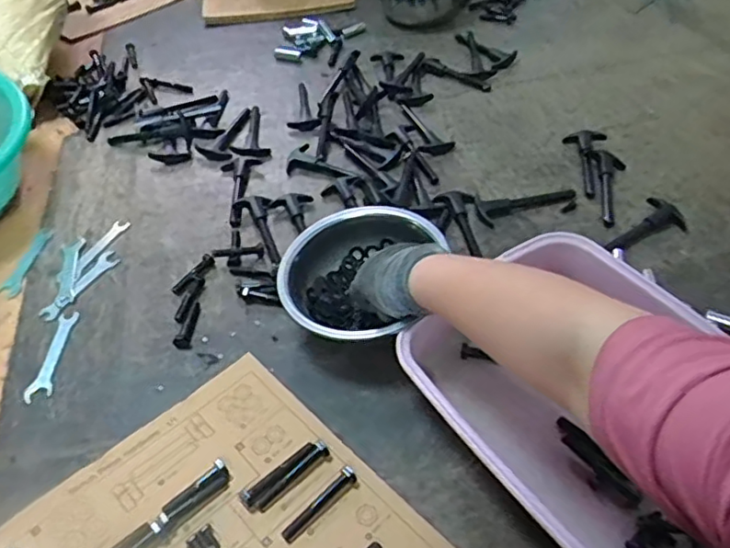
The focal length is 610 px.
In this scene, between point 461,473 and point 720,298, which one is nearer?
point 461,473

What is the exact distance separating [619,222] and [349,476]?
0.47m

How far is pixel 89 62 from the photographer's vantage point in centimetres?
108.5

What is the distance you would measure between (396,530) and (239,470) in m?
0.15

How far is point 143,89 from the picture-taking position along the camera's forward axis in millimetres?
1023

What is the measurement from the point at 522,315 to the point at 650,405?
10.9 cm

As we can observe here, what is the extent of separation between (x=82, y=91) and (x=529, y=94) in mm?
725

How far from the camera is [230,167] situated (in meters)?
0.86

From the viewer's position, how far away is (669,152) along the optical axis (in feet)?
2.81

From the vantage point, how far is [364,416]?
0.57m

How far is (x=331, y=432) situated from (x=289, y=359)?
3.96 inches

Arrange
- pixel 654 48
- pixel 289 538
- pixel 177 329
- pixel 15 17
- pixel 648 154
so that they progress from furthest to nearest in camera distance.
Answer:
1. pixel 654 48
2. pixel 15 17
3. pixel 648 154
4. pixel 177 329
5. pixel 289 538

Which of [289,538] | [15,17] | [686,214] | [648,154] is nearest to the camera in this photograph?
[289,538]

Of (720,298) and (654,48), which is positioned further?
(654,48)

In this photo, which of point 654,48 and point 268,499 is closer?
point 268,499

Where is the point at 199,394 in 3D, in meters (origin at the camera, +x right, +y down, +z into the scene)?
(-0.160, 0.117, 0.587)

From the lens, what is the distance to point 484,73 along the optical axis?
1.03 m

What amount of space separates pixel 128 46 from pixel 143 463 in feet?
2.89

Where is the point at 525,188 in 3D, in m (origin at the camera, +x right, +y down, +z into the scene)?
(0.214, -0.114, 0.812)

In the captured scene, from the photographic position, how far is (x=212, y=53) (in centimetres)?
113.3

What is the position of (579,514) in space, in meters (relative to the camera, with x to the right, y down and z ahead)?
(0.178, 0.199, 0.502)

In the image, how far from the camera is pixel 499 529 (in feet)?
1.65

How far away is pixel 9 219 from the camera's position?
31.78 inches
